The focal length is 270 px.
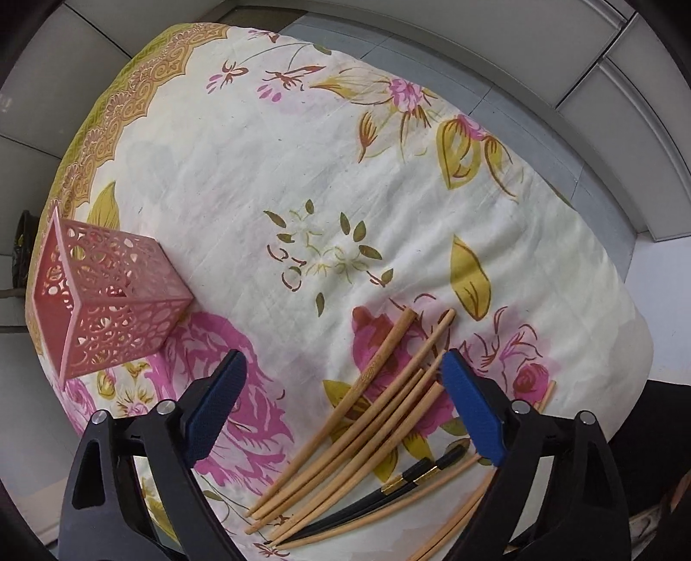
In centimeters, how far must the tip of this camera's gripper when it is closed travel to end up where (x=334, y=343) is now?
2.8

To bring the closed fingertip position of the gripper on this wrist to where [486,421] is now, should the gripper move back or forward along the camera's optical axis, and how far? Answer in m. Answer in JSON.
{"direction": "back", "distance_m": 0.062}

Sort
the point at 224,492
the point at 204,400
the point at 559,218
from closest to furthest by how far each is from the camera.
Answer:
the point at 204,400 → the point at 559,218 → the point at 224,492

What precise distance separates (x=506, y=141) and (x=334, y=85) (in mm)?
484

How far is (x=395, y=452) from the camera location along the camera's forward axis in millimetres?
151

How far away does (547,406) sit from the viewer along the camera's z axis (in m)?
0.136

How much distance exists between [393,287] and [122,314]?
6.29 inches

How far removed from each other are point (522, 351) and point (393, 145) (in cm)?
15.8

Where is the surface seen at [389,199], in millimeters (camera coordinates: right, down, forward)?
(26, -50, 154)

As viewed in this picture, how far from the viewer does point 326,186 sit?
0.526ft

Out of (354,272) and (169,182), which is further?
(169,182)

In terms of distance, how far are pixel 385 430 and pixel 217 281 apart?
149 mm

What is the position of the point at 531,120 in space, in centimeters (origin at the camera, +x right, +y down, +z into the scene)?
(44.9, -39.2, 43.3)

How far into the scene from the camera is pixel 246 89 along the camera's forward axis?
171mm

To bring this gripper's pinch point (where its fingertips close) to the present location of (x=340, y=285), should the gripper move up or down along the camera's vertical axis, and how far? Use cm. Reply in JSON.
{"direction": "up", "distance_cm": 3.3}

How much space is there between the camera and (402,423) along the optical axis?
0.492ft

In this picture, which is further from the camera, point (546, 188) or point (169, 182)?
point (169, 182)

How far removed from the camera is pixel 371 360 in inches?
6.07

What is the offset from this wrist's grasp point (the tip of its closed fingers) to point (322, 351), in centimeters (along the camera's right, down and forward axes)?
(-1.4, 0.7, 2.8)

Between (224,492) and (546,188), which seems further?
(224,492)

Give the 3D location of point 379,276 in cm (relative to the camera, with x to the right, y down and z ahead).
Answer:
(2.0, -0.3, 15.4)

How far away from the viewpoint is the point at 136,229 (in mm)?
180

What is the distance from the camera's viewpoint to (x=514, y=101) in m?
0.438

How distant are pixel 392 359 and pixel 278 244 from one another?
0.329ft

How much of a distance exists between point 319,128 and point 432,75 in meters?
0.536

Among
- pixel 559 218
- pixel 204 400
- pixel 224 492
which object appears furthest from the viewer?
pixel 224 492

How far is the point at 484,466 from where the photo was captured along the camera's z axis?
0.141 metres
